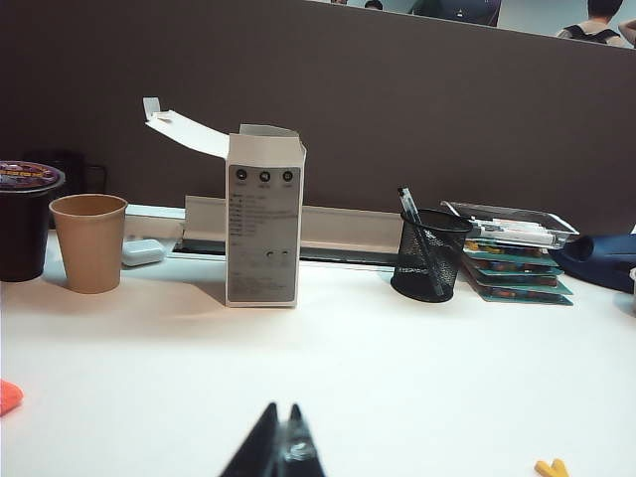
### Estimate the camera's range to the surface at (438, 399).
0.399 metres.

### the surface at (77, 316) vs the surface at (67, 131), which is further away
The surface at (67, 131).

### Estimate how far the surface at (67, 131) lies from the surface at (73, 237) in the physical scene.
0.288 metres.

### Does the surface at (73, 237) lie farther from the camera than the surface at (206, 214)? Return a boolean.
False

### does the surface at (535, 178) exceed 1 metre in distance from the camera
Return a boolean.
False

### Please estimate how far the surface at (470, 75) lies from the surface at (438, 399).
0.504 metres.

